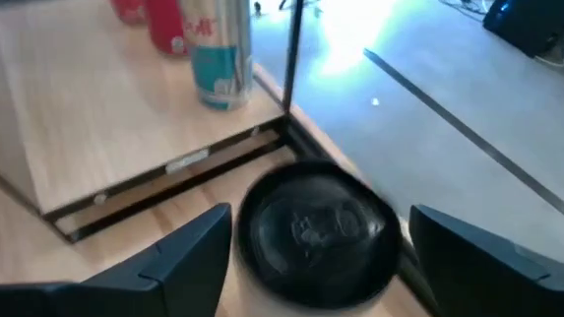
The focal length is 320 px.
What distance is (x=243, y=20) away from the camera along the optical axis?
23.5 cm

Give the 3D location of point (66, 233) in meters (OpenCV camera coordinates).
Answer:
(-0.167, 0.058, 0.254)

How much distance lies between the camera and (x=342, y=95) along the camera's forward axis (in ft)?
5.66

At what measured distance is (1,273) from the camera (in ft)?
0.78

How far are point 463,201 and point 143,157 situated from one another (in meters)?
1.43

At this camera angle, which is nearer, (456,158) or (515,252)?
(515,252)

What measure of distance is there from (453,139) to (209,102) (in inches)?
62.71

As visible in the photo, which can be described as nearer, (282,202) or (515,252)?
(515,252)

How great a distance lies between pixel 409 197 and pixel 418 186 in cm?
7.8

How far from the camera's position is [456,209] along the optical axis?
1.32 meters

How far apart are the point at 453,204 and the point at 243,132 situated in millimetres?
1331

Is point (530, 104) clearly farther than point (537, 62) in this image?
No

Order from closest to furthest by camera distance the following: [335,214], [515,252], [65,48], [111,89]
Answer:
[515,252] < [335,214] < [111,89] < [65,48]

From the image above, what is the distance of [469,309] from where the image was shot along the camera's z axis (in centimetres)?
7.3

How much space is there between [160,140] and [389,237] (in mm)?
214

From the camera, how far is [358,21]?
224.4 centimetres

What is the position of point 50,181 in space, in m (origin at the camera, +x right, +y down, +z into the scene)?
(-0.165, 0.017, 0.235)

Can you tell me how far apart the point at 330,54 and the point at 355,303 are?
2.02 metres

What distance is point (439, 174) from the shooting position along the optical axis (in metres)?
1.43

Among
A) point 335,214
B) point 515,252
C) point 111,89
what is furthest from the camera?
point 111,89

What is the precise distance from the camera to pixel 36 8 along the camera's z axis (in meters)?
0.38

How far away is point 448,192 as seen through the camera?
1.37 m

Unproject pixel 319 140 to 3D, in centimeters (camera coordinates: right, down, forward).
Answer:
(3.7, -1.8, 31.1)
